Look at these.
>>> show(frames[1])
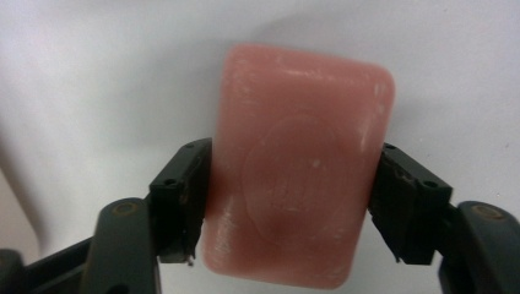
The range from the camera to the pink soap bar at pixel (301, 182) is 2.7 inches.
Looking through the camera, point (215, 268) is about 3.1 inches away.
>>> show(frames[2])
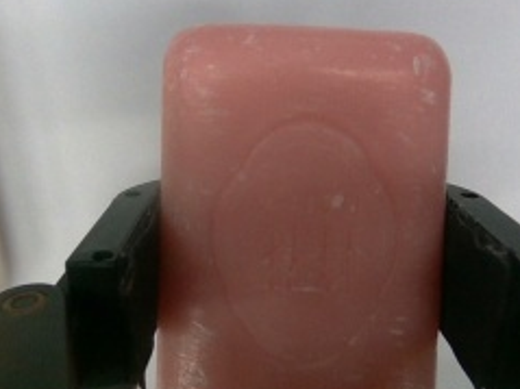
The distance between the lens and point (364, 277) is 3.3 inches.
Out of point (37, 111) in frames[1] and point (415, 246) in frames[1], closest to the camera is point (415, 246) in frames[1].
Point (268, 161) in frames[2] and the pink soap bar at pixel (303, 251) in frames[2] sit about 0.7 inches from each other.
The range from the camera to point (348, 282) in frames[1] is 4.9 inches.
